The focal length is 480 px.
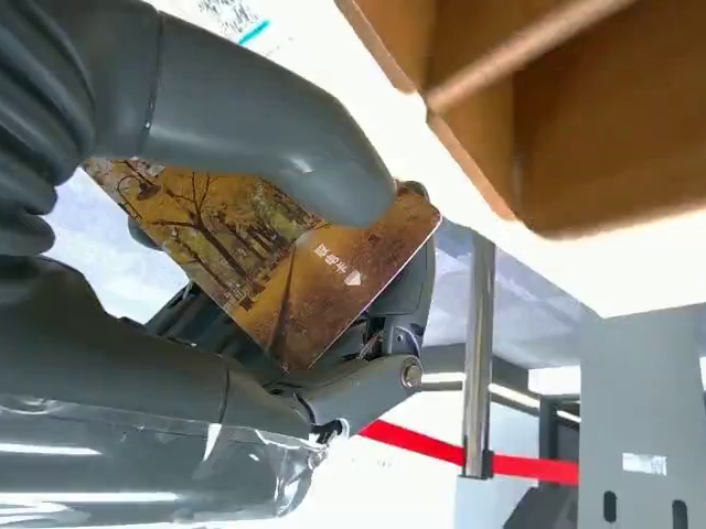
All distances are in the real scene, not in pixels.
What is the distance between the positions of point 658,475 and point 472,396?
1.861 feet

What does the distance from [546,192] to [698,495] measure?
88.1 centimetres

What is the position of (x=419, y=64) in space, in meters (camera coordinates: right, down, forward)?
(0.012, -0.037, 0.087)

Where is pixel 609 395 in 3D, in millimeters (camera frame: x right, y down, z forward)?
(474, 242, 852)

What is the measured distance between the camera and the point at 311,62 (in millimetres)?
213

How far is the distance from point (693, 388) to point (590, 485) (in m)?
0.24

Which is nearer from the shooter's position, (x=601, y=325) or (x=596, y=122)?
(x=596, y=122)

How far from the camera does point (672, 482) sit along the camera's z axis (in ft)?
2.42

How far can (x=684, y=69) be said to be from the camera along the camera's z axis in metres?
0.08

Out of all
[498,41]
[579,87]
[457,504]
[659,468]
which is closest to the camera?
[498,41]

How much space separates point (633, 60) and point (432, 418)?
324.0 centimetres

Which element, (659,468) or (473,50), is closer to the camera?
(473,50)

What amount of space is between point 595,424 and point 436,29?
93.2 centimetres

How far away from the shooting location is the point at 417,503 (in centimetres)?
287.5

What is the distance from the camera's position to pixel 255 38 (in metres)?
0.20

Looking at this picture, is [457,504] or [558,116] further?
[457,504]

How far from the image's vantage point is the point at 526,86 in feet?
0.35

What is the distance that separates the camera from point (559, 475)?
1118 millimetres

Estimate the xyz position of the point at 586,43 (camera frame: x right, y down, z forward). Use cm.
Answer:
(5.0, -4.8, 10.0)

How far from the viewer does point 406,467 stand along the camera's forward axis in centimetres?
303.0

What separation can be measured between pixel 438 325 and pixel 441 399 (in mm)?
603

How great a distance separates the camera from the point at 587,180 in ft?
0.29

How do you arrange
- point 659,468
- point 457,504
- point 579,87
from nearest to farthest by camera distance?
1. point 579,87
2. point 659,468
3. point 457,504
